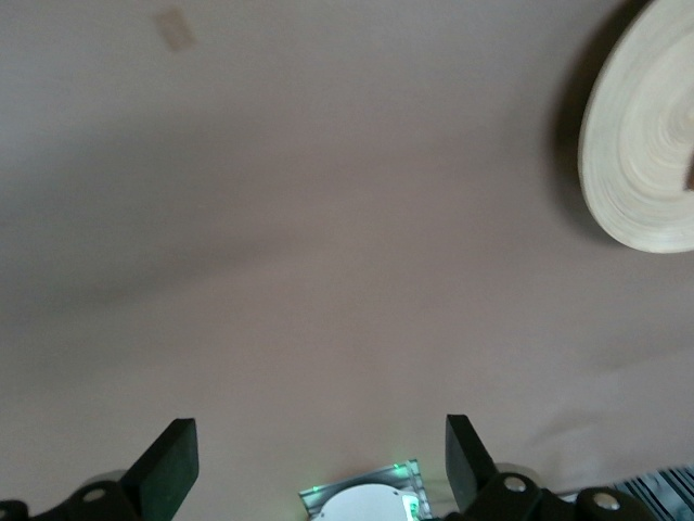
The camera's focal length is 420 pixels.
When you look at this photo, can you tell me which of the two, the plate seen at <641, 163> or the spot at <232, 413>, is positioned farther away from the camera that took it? the spot at <232, 413>
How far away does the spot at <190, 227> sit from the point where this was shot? roughly 433 mm
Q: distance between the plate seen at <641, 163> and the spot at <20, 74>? roughly 608 mm
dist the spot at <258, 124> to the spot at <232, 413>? roughly 374 mm
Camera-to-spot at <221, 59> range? roughly 368 mm
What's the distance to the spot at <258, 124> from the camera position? roughly 397 mm
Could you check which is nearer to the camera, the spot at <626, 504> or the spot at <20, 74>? the spot at <626, 504>
